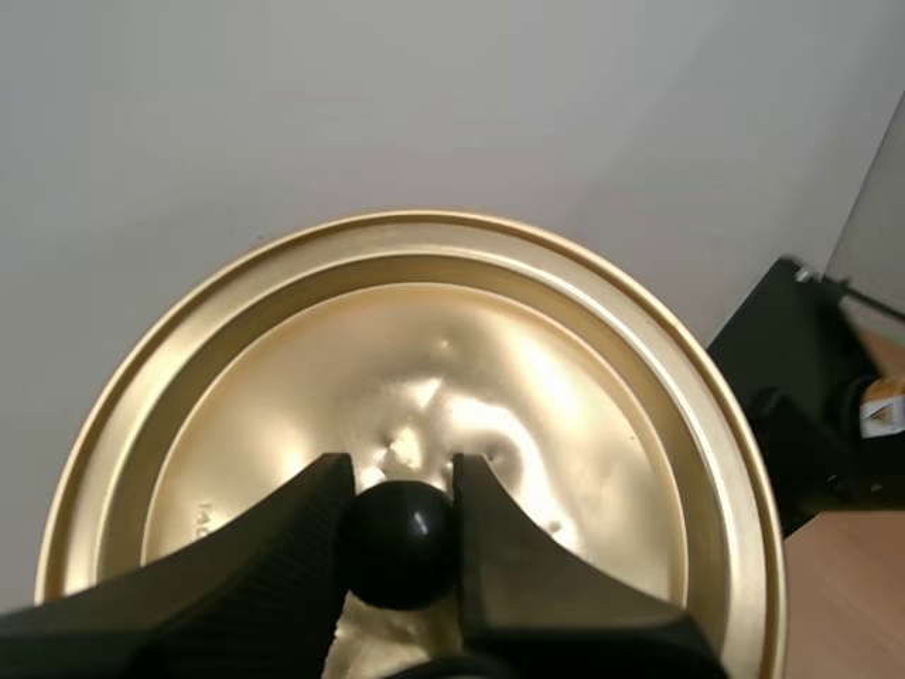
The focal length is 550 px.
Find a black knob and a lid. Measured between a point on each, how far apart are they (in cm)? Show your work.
Black knob: at (398, 529), depth ≈ 11.1 cm
Lid: at (406, 340), depth ≈ 14.5 cm
Offset in the image plane ≈ 3.8 cm
Depth offset = 14.5 - 11.1 = 3.4 cm
Straight-line distance = √(offset in the image plane² + depth offset²) = √(3.8² + 3.4²) = 5.1 cm
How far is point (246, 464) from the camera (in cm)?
13.9
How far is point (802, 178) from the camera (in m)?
0.528
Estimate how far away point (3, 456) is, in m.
0.250
